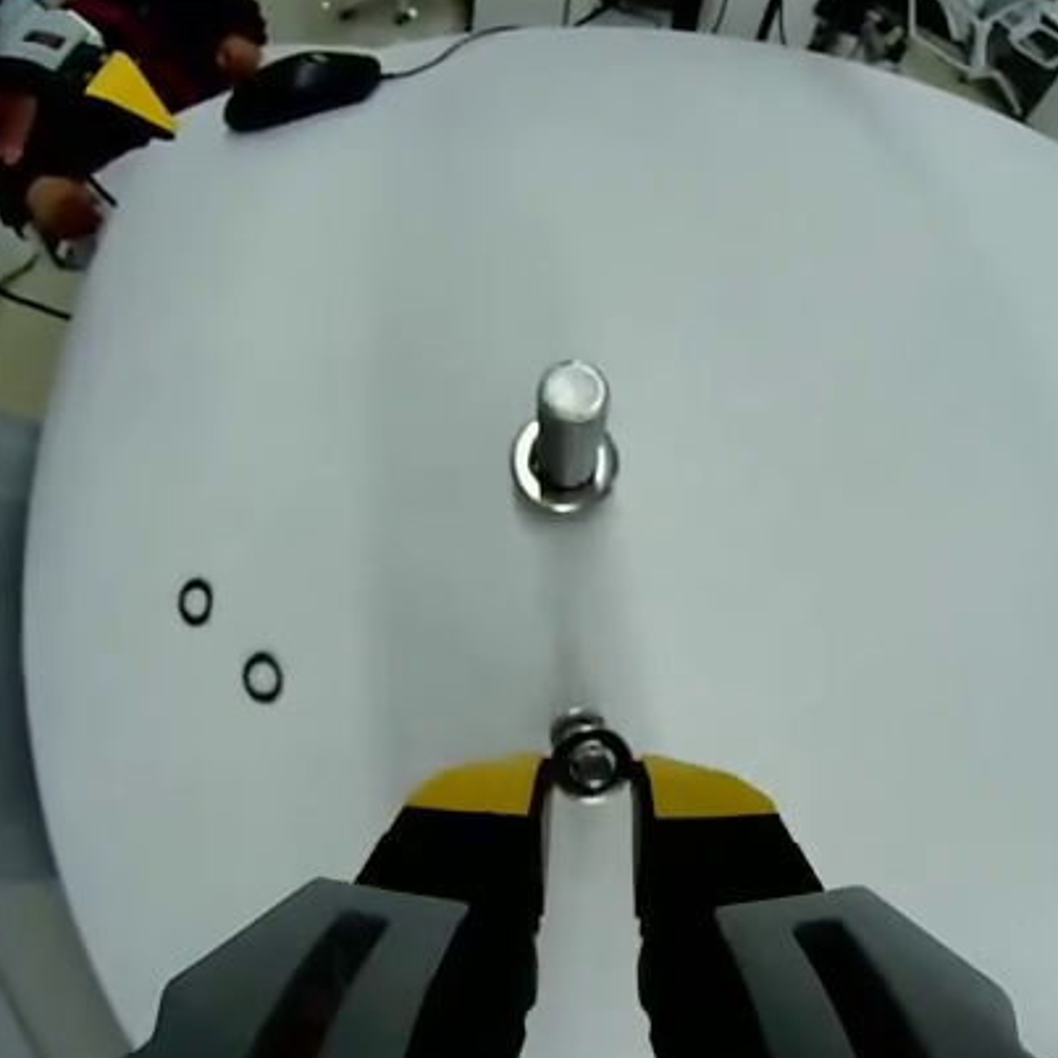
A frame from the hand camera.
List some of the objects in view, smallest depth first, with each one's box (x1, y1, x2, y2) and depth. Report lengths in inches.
1. metal cylinder post: [512, 360, 617, 515]; 6.2 in
2. black computer mouse: [223, 53, 383, 131]; 9.2 in

